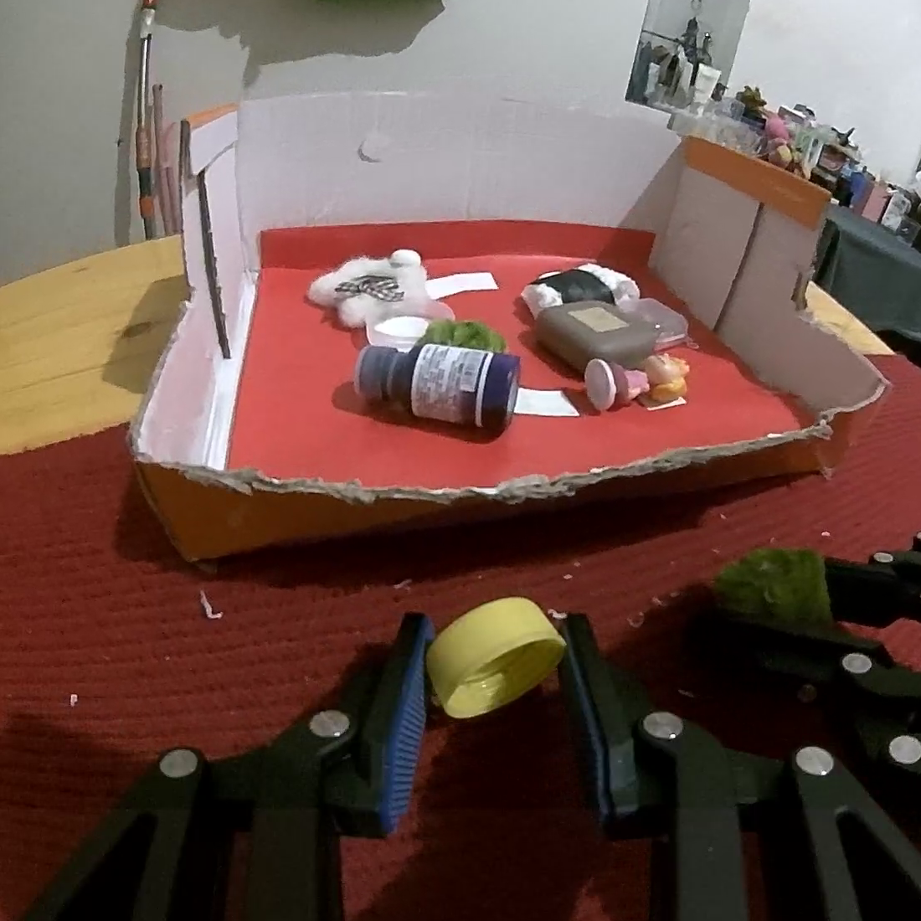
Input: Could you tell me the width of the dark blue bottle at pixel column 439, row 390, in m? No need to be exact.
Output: I'd put it at 0.03 m.
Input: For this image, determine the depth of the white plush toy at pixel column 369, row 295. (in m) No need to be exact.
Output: Estimated at 0.23 m.
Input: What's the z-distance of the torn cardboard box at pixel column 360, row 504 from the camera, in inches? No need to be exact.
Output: 4 in or so.
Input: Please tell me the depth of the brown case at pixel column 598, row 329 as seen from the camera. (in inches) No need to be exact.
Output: 9 in or so.
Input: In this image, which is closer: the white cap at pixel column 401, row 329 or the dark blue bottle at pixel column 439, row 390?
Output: Pretty sure it's the dark blue bottle.
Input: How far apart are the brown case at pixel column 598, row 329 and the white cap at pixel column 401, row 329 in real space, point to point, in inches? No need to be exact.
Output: Around 3 in, point to point.
